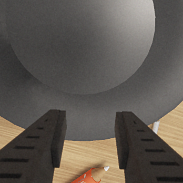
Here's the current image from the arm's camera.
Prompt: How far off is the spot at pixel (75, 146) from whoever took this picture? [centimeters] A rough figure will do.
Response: Approximately 18 centimeters

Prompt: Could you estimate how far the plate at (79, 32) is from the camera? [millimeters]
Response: Approximately 121 millimeters

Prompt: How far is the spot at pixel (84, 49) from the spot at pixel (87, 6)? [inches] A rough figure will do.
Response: Approximately 1 inch

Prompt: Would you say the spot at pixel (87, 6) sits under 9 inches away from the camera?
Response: Yes

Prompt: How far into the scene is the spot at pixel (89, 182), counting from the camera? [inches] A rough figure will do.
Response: Approximately 7 inches

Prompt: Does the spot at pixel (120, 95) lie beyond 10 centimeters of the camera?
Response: Yes

